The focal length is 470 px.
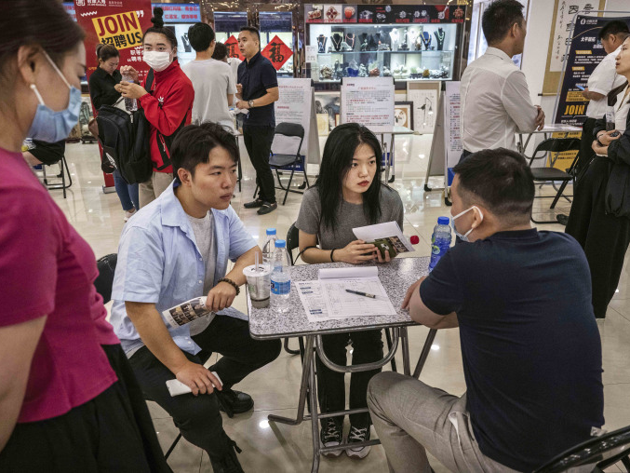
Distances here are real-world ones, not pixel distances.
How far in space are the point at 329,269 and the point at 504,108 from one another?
7.12 ft

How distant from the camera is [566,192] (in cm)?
604

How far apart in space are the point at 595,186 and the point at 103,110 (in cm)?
341

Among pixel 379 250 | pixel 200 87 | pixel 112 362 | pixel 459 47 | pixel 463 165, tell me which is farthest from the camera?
pixel 459 47

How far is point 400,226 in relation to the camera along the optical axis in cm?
243

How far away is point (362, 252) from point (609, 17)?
18.5 feet

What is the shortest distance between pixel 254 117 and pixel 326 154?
3.08 meters

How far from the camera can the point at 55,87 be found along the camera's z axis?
82cm

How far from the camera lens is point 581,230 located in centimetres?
313

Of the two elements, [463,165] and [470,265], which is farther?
[463,165]

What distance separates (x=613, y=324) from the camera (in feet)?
10.3

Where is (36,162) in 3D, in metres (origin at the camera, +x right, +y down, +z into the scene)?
(-2.01, -0.53, 3.44)

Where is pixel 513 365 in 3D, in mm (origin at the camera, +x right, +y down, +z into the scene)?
(556, 361, 1307)

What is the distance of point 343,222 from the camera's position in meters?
2.32

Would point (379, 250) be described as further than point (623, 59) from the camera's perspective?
No

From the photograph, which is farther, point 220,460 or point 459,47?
point 459,47

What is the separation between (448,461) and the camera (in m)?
1.47

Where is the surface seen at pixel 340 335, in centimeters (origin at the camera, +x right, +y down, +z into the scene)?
(12, 46, 219)

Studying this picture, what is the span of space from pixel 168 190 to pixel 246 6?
6809 millimetres

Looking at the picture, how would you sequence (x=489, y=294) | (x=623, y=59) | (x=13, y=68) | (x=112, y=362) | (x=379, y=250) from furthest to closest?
(x=623, y=59) → (x=379, y=250) → (x=489, y=294) → (x=112, y=362) → (x=13, y=68)

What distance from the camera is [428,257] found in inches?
88.1

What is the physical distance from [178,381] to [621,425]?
2.06 meters

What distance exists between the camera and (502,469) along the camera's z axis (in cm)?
135
